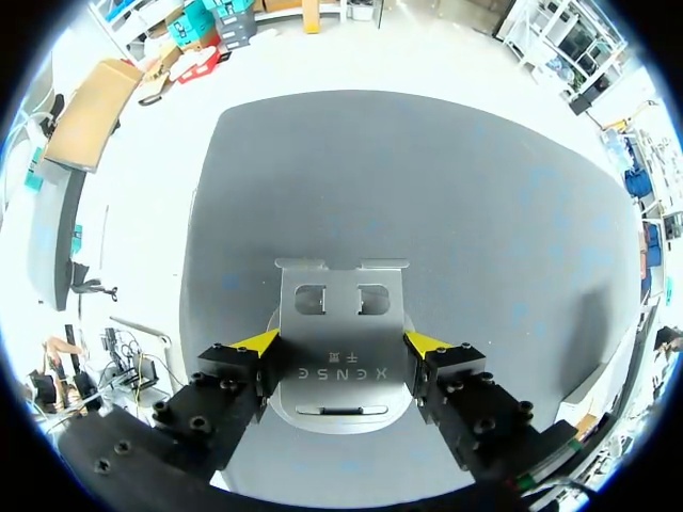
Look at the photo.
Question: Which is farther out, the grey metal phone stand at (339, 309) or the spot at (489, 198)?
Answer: the spot at (489, 198)

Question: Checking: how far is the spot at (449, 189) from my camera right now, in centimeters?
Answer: Depth: 20.2 cm.

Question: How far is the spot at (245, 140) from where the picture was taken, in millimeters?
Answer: The camera is 207 mm from the spot at (245, 140).

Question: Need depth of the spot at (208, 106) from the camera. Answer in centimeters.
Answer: Depth: 22.5 cm.

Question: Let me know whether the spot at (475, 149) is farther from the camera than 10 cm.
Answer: yep

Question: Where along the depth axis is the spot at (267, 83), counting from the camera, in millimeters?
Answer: Estimated at 227 mm.

